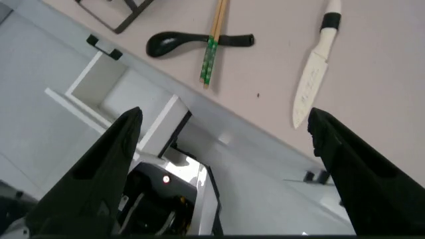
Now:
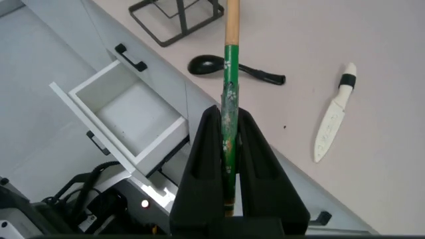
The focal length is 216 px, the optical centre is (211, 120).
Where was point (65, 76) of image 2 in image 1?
[69, 73]
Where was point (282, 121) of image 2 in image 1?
[256, 89]
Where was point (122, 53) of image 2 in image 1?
[95, 45]
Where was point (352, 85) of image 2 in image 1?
[336, 27]
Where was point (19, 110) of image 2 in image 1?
[41, 114]
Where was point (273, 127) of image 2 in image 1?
[245, 97]
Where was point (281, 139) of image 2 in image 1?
[256, 110]
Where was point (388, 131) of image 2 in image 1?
[384, 74]
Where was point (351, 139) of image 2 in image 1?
[338, 93]
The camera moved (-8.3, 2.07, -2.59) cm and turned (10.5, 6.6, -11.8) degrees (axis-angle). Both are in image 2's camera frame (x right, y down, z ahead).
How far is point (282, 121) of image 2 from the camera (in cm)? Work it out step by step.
Match in image 1: (256, 89)
Lens distortion: small
With the camera's turn undone = (256, 89) rotated by (-10.5, -6.6, 11.8) degrees = (232, 136)
Shift in x = 232 − 282 = -50 px
Pixels from centre = 232 − 211 = 21 px
Depth = (focal length × move right − pixels from centre × move ahead) / shift = (216 × (-8.3) − 21 × (-2.59)) / (-50) = (-1792.8 − (-54.39)) / (-50) = -1738.41 / (-50) = 34.8 cm
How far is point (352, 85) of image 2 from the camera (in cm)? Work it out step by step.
Match in image 1: (336, 27)
Lens distortion: small
With the camera's turn undone = (336, 27) rotated by (-10.5, -6.6, 11.8) degrees = (311, 96)
Shift in x = 311 − 352 = -41 px
Pixels from centre = 311 − 211 = 100 px
Depth = (focal length × move right − pixels from centre × move ahead) / shift = (216 × (-8.3) − 100 × (-2.59)) / (-41) = (-1792.8 − (-259)) / (-41) = -1533.8 / (-41) = 37.4 cm
